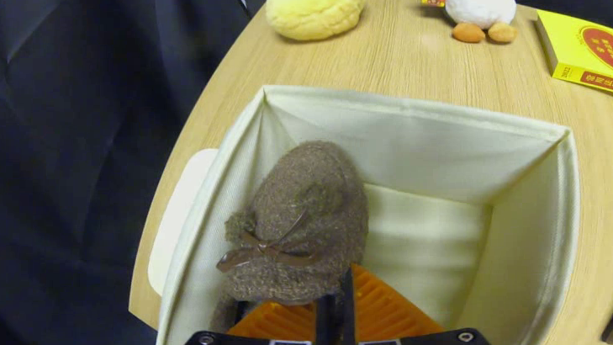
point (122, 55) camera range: 53.4cm
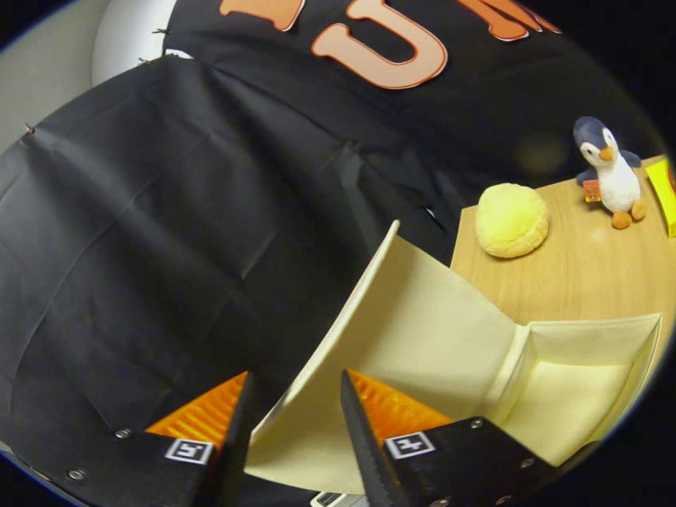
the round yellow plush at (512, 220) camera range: 42.2cm
